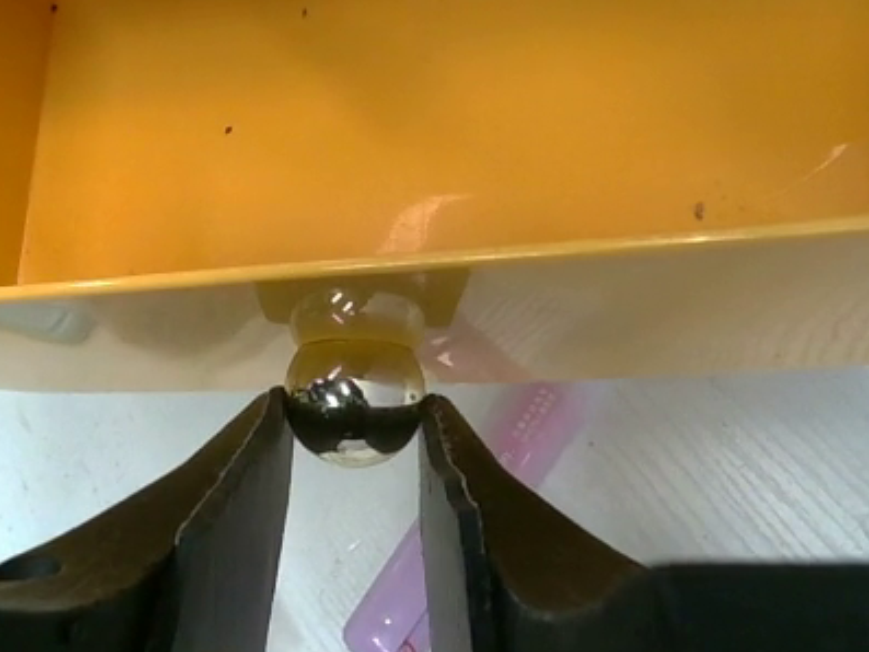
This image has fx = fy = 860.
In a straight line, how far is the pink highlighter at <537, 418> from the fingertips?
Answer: Roughly 11.5 centimeters
